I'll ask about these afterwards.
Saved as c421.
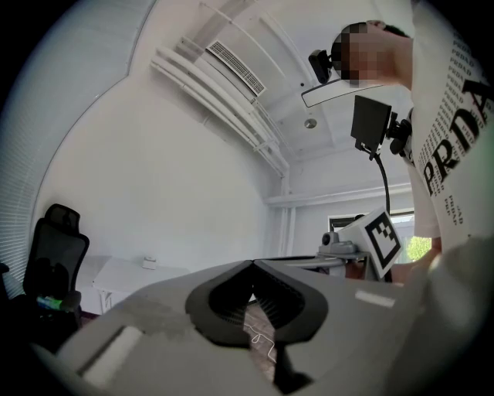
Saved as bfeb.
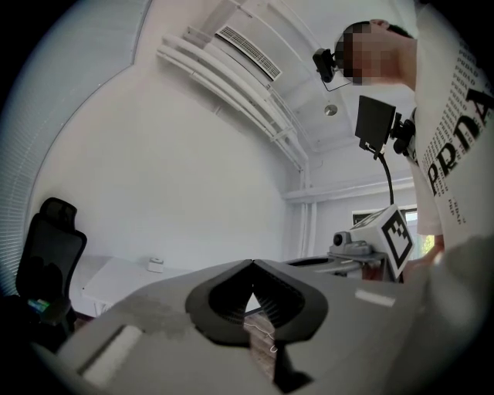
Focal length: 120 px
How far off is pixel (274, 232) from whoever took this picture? 1.99 m.
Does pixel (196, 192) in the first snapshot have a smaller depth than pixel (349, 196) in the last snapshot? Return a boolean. True
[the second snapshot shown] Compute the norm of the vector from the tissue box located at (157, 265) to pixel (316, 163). 2.97 m.
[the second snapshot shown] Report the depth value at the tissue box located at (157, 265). 0.76 m.
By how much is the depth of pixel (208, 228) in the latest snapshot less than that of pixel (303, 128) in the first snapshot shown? 0.87 m.
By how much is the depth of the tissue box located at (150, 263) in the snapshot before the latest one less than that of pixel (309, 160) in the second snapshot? 1.47 m.
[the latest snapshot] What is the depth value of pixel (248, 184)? 1.73 m.
